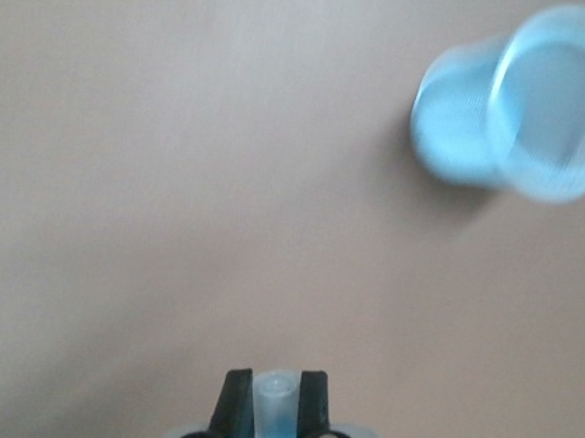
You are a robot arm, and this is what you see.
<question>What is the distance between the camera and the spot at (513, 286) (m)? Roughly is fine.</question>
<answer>0.39</answer>
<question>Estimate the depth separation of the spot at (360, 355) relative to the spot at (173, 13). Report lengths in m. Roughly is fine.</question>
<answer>0.05</answer>
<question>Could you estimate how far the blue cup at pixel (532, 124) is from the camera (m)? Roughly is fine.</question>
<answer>0.35</answer>
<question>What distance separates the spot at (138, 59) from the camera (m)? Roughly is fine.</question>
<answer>0.32</answer>
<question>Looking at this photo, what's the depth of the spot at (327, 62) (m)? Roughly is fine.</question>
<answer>0.34</answer>
